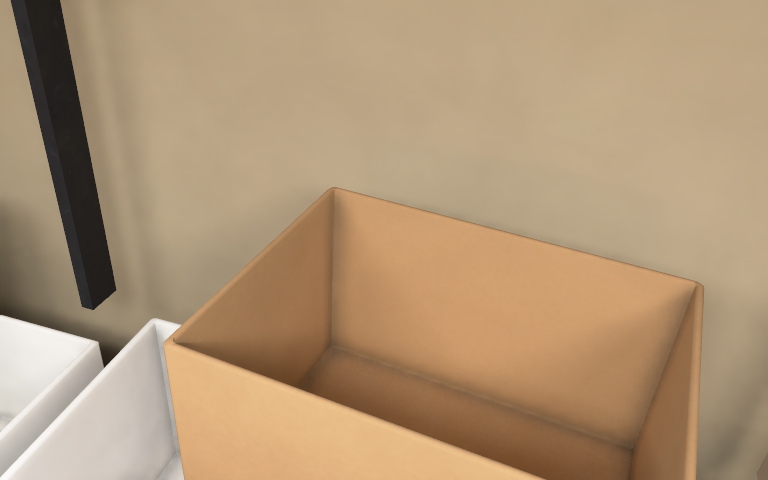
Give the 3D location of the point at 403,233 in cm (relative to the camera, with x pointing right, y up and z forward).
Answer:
(3.2, 1.1, 113.4)

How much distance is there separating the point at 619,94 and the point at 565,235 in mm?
275

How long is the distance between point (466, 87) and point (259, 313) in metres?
0.512

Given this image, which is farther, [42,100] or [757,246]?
[42,100]

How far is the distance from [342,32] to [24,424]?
987 millimetres

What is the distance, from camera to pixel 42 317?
1893 millimetres

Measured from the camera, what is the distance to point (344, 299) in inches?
49.65

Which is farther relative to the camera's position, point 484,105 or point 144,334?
point 144,334

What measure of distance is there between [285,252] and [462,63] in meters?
0.433

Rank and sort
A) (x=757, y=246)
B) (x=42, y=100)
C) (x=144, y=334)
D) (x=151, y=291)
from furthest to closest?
(x=151, y=291) → (x=144, y=334) → (x=42, y=100) → (x=757, y=246)

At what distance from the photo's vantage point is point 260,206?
4.711ft

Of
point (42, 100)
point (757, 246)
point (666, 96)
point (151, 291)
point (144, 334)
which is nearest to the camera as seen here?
point (666, 96)

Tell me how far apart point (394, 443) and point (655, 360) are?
531 mm

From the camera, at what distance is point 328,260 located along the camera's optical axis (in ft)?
3.955

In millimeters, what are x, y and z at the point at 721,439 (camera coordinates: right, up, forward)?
(667, -394, 1347)

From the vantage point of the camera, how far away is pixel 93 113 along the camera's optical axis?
4.787 ft

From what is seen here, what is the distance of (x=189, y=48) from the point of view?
129.9cm

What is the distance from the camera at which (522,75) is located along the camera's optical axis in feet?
3.658

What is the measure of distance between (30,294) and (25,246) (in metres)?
0.168

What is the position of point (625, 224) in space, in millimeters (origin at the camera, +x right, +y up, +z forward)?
(420, 27, 1186)

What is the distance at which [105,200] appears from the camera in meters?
1.580

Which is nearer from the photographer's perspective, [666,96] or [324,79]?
[666,96]

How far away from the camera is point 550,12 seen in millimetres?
1052
